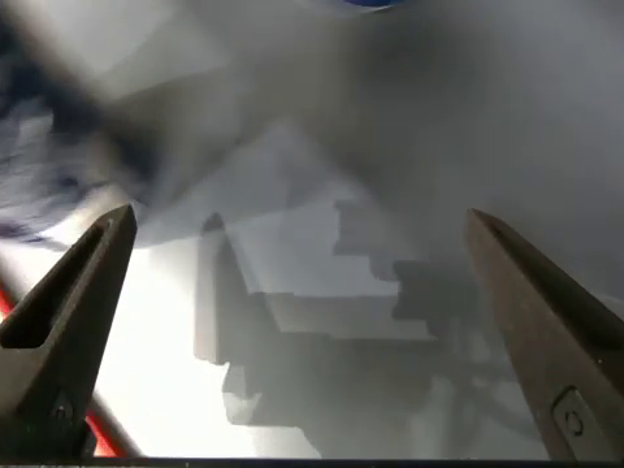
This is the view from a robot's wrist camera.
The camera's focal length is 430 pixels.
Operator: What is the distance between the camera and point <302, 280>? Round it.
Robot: The camera is 17 cm from point <302, 280>.
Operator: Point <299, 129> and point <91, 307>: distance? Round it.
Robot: About 12 cm apart.
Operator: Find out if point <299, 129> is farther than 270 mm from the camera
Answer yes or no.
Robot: no
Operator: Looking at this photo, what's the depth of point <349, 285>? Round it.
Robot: Looks like 17 cm.
